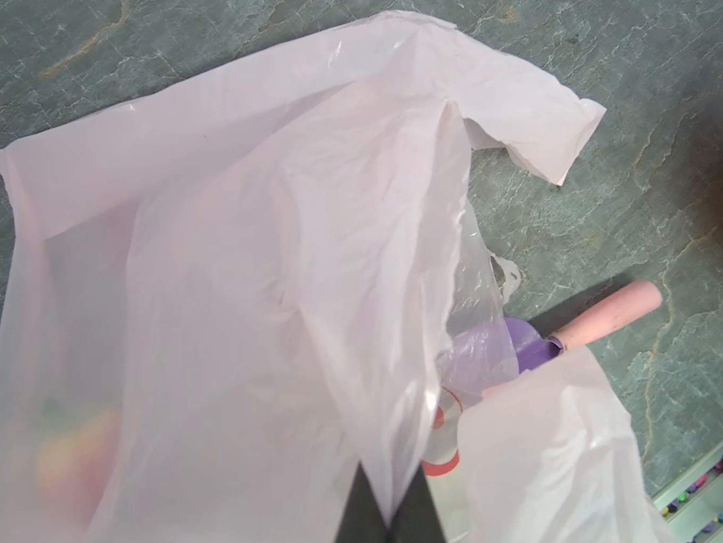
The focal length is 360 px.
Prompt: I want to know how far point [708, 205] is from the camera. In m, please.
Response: 0.320

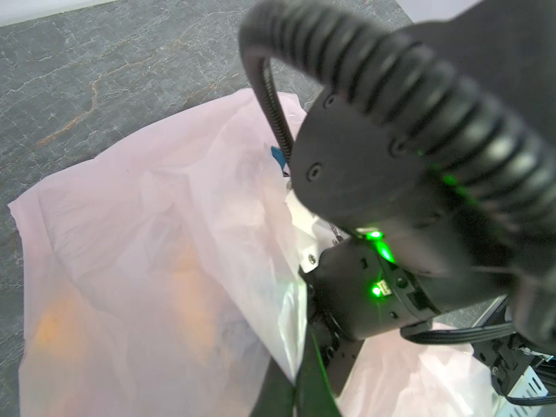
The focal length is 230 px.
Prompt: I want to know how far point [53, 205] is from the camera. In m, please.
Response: 0.292

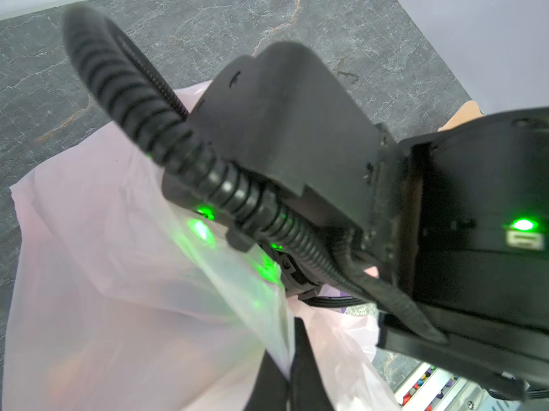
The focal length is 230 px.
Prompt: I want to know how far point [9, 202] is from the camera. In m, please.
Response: 0.286

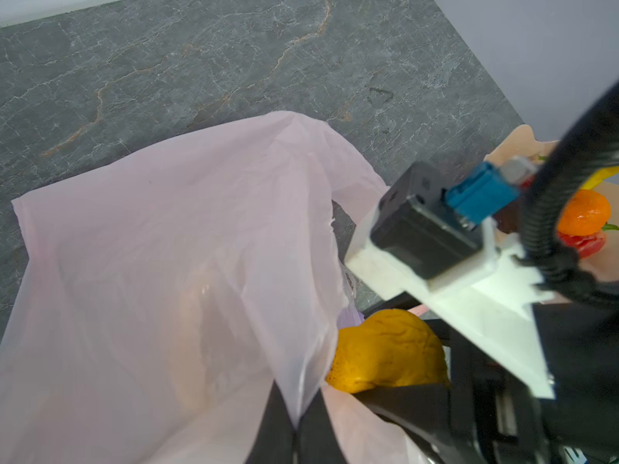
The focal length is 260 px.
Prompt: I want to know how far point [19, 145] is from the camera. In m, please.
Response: 0.278

